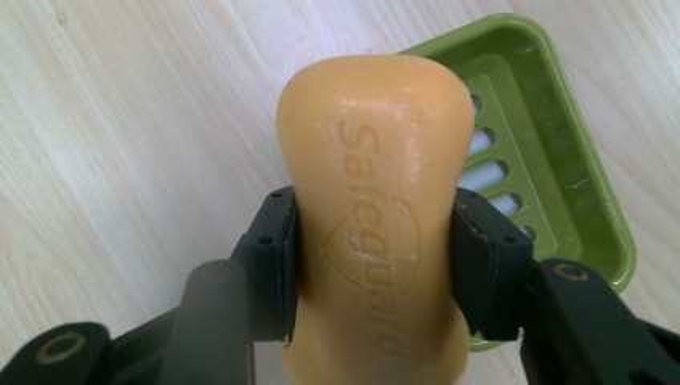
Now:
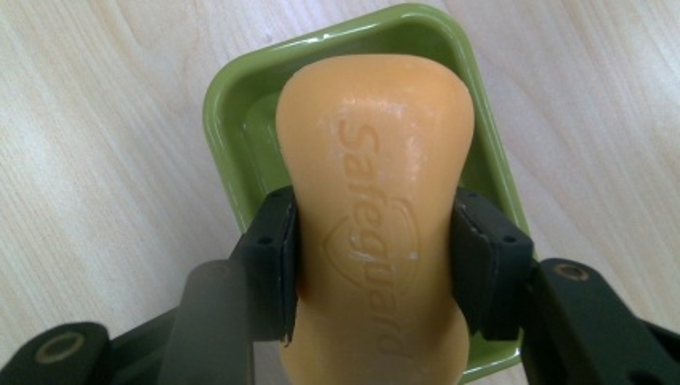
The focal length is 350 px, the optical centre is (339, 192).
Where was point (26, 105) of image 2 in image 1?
[179, 116]
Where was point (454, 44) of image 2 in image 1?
[540, 44]
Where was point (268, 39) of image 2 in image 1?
[369, 51]
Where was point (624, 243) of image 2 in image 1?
out of view
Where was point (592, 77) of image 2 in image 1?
[650, 64]
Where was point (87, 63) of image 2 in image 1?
[225, 79]
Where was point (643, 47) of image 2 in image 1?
out of view
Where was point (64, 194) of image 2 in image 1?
[210, 186]
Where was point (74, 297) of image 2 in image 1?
hidden
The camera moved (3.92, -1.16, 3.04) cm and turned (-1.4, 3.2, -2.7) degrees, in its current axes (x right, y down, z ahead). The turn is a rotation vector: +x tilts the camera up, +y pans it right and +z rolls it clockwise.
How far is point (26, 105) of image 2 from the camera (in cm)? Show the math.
Match in image 1: (179, 116)
Lens distortion: small
Without the rotation = (179, 116) rotated by (1.4, -3.2, 2.7) degrees = (158, 97)
Parallax in x = 158 - 26 = 132 px
Pixels from centre = 158 - 339 = -181 px
Depth = (focal length * move right - pixels from centre * move ahead) / parallax = (350 * 3.92 - (-181) * 3.04) / 132 = (1372 - (-550.24)) / 132 = 1922.24 / 132 = 14.6 cm
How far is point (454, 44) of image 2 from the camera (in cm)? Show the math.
Match in image 1: (540, 44)
Lens distortion: small
Without the rotation = (540, 44) rotated by (1.4, -3.2, 2.7) degrees = (523, 48)
Parallax in x = 523 - 454 = 69 px
Pixels from centre = 523 - 339 = 184 px
Depth = (focal length * move right - pixels from centre * move ahead) / parallax = (350 * 3.92 - 184 * 3.04) / 69 = (1372 - 559.36) / 69 = 812.64 / 69 = 11.8 cm
